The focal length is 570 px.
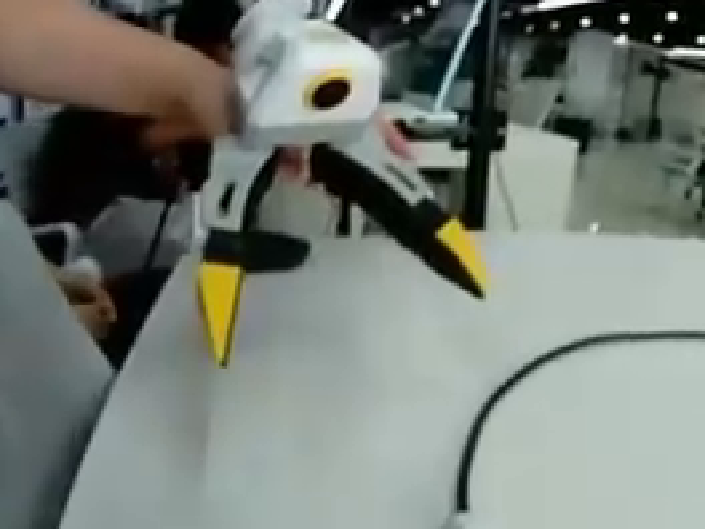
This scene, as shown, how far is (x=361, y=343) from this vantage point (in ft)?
1.406

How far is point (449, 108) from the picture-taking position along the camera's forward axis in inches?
26.67

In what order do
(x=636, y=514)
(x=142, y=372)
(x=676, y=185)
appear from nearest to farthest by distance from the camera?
(x=636, y=514) < (x=142, y=372) < (x=676, y=185)

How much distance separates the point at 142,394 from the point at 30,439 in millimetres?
95

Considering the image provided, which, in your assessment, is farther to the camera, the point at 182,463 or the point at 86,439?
the point at 86,439

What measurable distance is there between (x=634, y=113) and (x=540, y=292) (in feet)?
17.998

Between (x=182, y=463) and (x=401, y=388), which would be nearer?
(x=182, y=463)

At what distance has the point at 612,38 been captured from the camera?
16.745 feet

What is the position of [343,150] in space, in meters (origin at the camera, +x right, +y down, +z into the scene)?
(-0.008, -0.071, 0.349)

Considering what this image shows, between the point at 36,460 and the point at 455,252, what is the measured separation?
0.281m

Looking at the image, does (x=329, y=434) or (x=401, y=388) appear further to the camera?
(x=401, y=388)

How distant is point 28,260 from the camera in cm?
37.4

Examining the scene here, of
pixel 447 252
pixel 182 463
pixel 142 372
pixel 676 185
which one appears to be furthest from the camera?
pixel 676 185

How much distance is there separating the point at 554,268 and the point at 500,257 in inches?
2.48

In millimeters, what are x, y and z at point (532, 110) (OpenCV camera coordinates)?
(871, -834, 2771)

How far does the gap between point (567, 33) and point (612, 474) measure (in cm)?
595.2

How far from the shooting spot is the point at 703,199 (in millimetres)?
3787

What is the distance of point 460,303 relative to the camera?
0.500 m

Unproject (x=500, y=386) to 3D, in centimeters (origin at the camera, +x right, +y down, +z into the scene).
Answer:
(9.7, 7.9, 35.4)

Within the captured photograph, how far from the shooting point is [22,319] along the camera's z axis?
0.340 meters

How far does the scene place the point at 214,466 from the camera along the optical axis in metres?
0.295

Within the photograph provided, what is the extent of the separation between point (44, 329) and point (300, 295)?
9.46 inches

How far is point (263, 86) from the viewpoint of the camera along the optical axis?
0.293m
